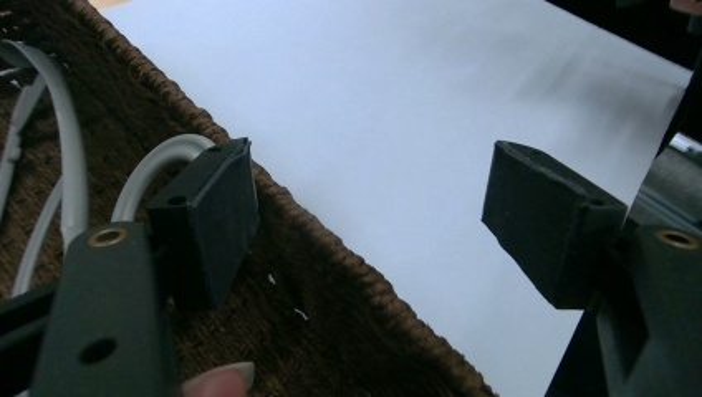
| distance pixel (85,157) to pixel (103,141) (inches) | 0.8 |
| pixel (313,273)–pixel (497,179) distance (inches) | 3.2 |
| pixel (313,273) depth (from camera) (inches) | 5.8 |
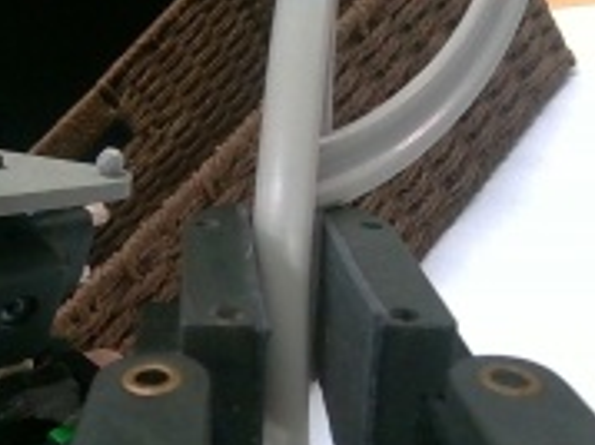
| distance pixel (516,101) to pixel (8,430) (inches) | 12.4 |
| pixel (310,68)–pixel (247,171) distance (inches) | 8.2 |
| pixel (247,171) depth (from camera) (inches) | 12.1 |
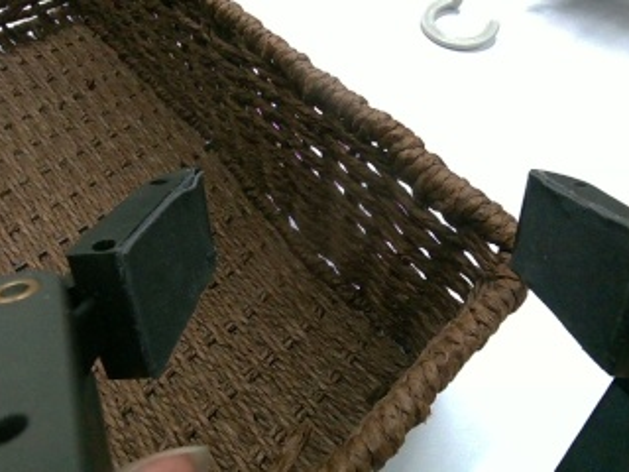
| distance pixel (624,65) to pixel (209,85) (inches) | 13.4 |
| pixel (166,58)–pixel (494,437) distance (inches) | 10.3 |
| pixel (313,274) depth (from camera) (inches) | 9.0 |
